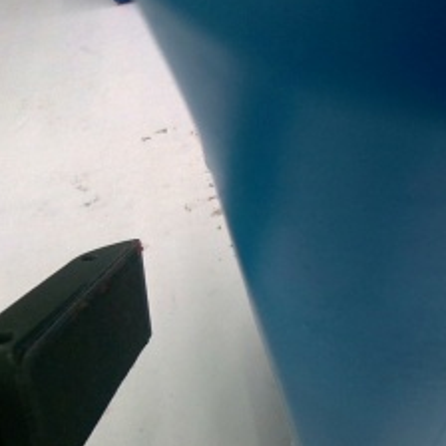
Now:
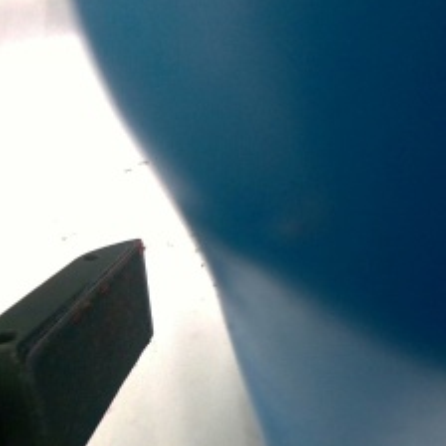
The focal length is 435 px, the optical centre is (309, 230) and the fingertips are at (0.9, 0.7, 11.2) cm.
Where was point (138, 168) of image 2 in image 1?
[155, 135]
